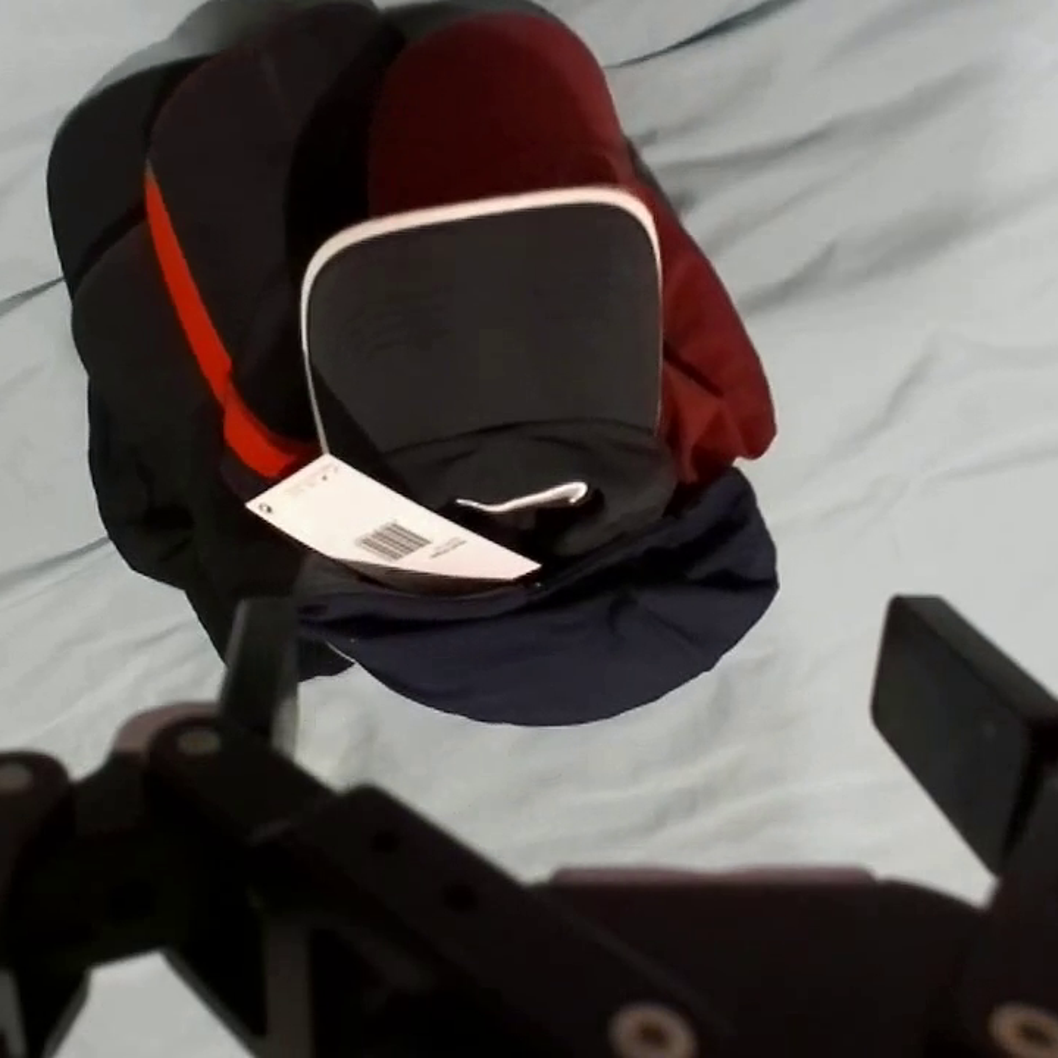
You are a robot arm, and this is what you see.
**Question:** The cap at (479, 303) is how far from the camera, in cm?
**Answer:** 35.2 cm

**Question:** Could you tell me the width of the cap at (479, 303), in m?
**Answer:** 0.120 m

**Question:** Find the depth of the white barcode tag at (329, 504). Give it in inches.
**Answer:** 15.0 in

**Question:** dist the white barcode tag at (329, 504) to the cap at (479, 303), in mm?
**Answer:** 87 mm

